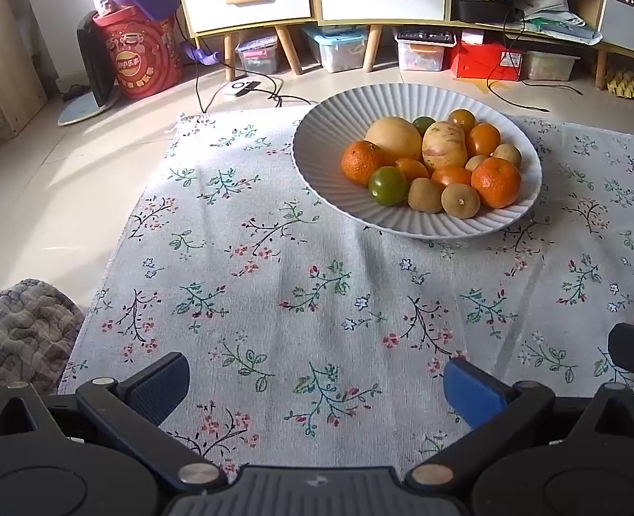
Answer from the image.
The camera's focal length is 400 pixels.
How far back from the lens is the floral cloth at (x=276, y=276)? Tell me briefly. Somewhere near 27.5 centimeters.
Estimate the distance from the camera to the white ribbed bowl at (x=329, y=137). Tell me briefly. Looks like 33.4 centimeters.
How far is the surface at (x=319, y=378) from where the picture was taken? Tell me briefly. About 22.6 centimeters from the camera.
Need depth of the surface at (x=368, y=14) from the camera. Tell me briefly. 96.8 centimeters from the camera.
Using depth, how far is the floral cloth at (x=276, y=276) from the white ribbed bowl at (x=329, y=137)? Answer in a sentence. The distance is about 13.7 centimeters.
